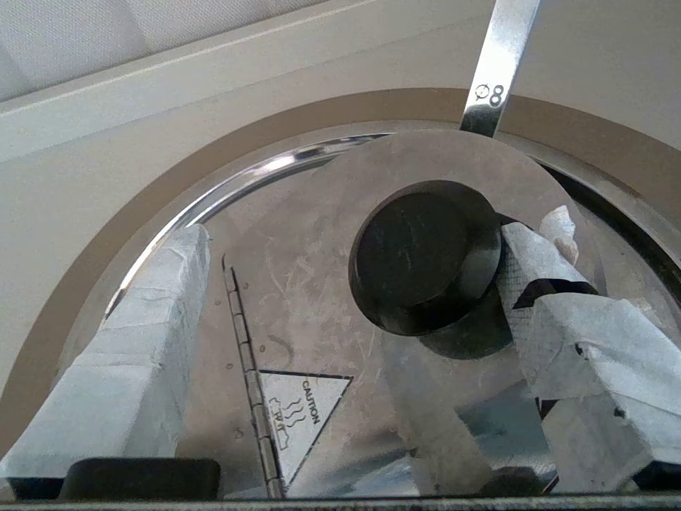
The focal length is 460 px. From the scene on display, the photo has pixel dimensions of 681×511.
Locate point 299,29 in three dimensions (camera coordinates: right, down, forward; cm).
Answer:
(-2.5, -13.5, 27.0)

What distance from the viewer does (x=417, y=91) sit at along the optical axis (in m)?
0.24

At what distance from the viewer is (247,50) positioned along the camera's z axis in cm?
27.0

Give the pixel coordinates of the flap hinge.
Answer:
(244,342)

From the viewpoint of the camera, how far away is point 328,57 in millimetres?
282

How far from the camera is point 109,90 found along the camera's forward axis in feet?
0.87

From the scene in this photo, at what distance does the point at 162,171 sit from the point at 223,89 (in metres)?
0.07

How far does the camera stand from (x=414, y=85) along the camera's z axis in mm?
258

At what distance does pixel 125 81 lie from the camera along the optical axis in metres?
0.27

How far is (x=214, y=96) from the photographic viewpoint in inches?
11.05

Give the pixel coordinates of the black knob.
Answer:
[425,256]

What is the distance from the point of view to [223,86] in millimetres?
280

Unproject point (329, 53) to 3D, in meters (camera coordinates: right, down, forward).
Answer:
(-0.007, -0.124, 0.281)
